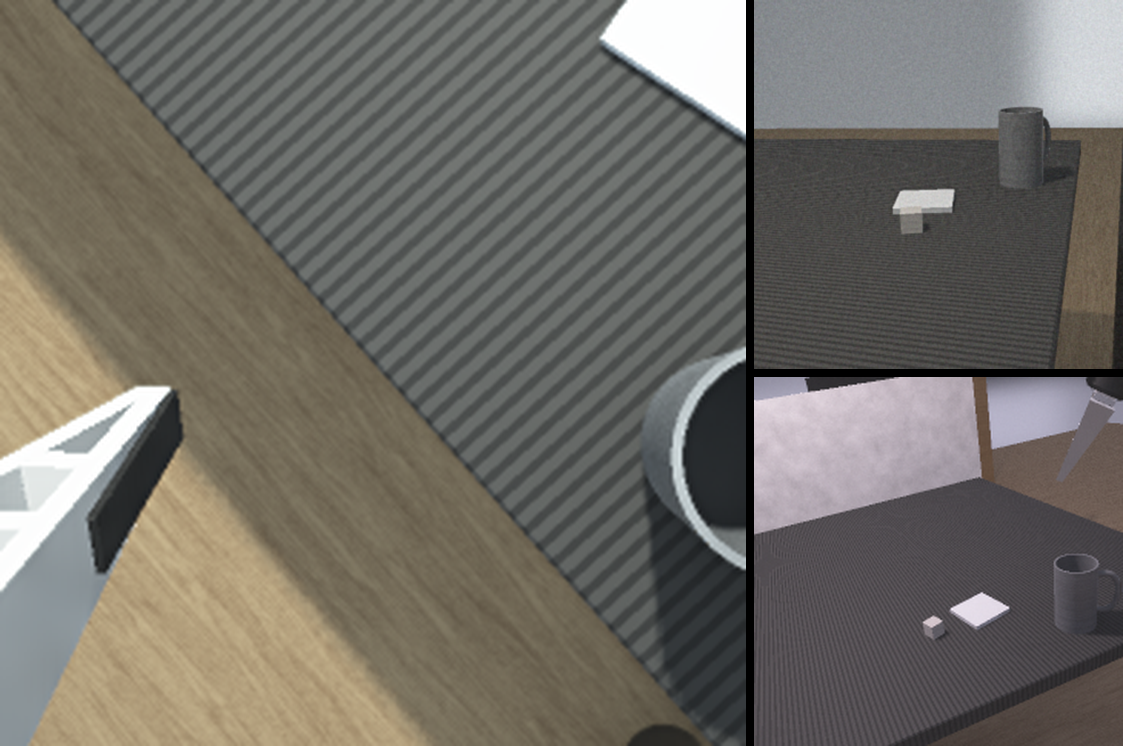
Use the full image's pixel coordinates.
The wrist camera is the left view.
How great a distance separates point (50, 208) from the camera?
1.237 metres

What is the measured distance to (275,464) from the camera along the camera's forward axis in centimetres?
118.4

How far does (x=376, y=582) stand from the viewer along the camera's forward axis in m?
1.161

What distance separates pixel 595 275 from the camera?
41.9 cm

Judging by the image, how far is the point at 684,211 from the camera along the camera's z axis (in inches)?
16.28
